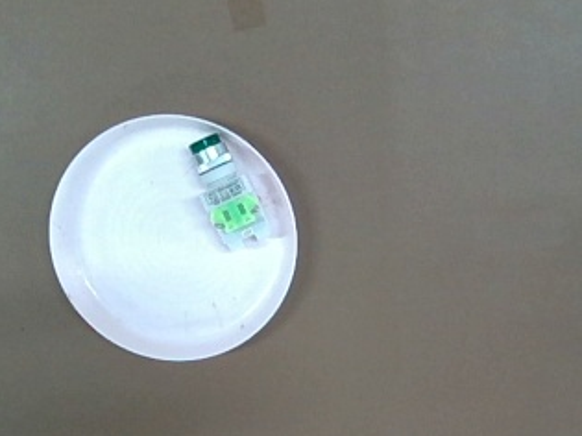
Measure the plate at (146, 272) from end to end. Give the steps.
Actual span ≈ 18.5 cm
Edge pixels: (50, 237), (296, 237)
Span in the image = 296 − 50 = 246 px
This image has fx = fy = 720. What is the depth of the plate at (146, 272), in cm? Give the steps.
Depth = focal length × actual span / span in the image = 720 × 18.5 / 246 = 54.1 cm
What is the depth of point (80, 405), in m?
0.583
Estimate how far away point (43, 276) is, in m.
0.557
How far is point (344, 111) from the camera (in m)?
0.528
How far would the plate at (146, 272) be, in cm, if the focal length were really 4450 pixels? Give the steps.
Depth = focal length × actual span / span in the image = 4450 × 18.5 / 246 = 334.7 cm
